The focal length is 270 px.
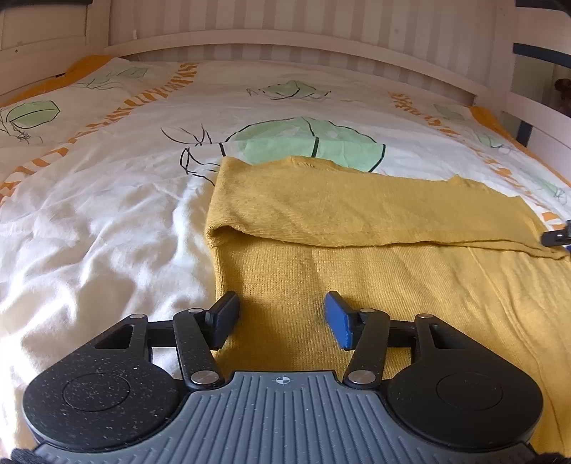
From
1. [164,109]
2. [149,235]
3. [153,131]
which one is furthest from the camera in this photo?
[164,109]

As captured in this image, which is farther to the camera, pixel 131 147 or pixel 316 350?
pixel 131 147

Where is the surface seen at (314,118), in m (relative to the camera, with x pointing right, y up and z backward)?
(0.065, 0.231, -0.471)

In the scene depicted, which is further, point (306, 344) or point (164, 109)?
point (164, 109)

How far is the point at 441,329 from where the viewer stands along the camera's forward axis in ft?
0.267

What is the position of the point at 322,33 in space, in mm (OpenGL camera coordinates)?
(169, 817, -815)

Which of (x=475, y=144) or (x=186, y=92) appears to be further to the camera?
(x=186, y=92)

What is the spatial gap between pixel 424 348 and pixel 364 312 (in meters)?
0.033

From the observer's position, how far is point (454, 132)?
0.590 metres

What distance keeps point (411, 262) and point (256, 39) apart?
1.047 meters

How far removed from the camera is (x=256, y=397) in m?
0.054

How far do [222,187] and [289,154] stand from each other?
0.412ft

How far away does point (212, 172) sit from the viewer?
0.827 feet

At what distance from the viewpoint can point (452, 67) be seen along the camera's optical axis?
81.6cm

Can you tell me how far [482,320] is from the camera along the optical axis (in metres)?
0.125

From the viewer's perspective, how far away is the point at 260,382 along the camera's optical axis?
59mm

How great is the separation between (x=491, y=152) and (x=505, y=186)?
291 millimetres

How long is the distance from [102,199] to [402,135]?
19.33 inches

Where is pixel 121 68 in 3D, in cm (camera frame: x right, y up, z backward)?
(-59.4, 63.9, -70.9)

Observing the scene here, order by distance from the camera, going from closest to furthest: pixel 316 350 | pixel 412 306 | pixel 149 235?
pixel 316 350 < pixel 412 306 < pixel 149 235

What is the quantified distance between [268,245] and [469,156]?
47.5 centimetres

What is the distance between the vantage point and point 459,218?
0.208 meters

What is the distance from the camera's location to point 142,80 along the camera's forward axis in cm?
69.1
